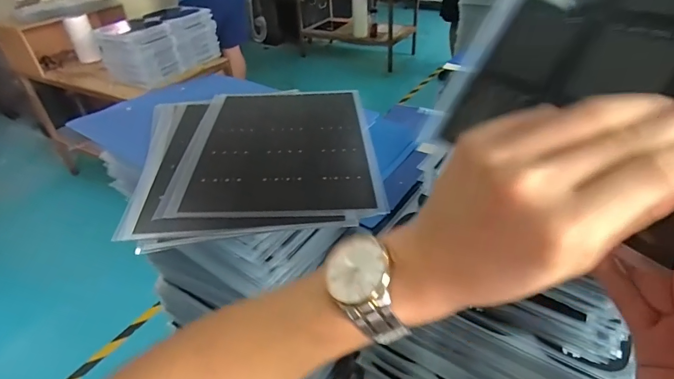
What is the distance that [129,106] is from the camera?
54.1 centimetres

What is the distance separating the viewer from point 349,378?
2.646 ft

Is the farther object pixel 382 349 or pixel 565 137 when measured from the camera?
pixel 382 349

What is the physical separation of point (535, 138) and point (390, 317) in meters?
0.116

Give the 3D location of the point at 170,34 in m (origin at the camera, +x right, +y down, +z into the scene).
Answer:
(-0.650, -0.603, 1.541)

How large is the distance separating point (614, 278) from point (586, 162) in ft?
0.289

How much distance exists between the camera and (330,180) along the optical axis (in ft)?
1.285

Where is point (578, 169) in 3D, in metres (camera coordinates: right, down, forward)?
(0.100, -0.008, 0.163)

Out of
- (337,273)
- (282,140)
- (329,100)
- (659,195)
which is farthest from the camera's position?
(329,100)

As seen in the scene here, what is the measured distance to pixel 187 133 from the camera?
470mm

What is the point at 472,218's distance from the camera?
18.4 centimetres

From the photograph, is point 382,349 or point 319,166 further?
point 382,349

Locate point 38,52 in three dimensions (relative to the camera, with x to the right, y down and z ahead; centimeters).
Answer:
(-137.8, -63.3, 182.4)

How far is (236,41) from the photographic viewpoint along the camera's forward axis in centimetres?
231.5

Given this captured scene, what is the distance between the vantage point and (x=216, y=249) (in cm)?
42.4

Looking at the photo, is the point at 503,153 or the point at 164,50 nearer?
the point at 503,153

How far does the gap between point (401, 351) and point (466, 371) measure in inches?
3.65

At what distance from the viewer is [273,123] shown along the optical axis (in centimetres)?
48.6

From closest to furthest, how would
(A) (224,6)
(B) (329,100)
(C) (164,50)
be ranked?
(B) (329,100) < (C) (164,50) < (A) (224,6)

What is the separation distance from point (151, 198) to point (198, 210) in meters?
0.048

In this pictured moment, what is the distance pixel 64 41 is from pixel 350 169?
6.867ft

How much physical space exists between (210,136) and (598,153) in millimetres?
396

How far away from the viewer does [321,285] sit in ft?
0.751
